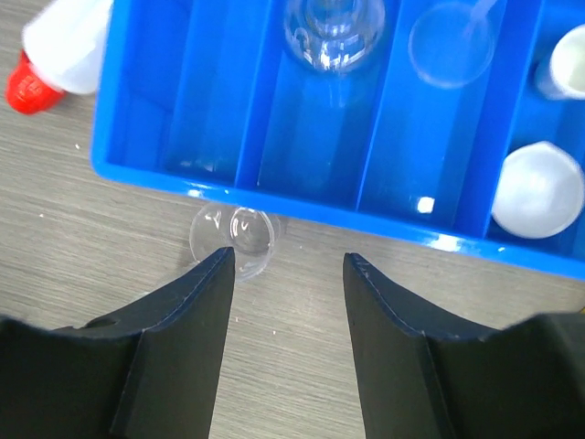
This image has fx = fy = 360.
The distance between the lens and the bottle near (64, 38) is 10 inches.
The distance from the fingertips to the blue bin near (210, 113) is 8 inches.
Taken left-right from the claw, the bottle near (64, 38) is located 7 inches to the left.
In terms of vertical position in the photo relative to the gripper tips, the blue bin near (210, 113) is further up.
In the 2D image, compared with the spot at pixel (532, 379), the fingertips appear higher.
